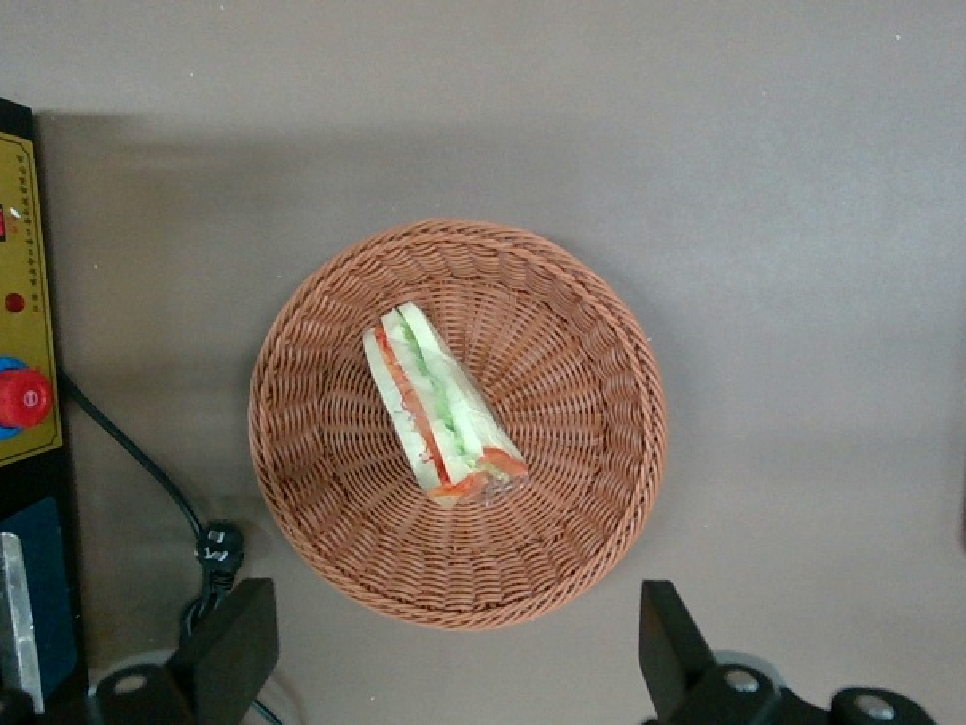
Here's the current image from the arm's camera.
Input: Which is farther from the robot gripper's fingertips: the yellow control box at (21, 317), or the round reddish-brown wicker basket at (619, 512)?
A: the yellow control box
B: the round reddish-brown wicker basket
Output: A
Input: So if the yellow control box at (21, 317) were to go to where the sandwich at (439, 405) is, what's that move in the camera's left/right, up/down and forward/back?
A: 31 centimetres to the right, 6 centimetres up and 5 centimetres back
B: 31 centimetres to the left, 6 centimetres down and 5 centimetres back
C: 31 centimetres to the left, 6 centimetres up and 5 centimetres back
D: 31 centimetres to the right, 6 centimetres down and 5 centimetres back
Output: D
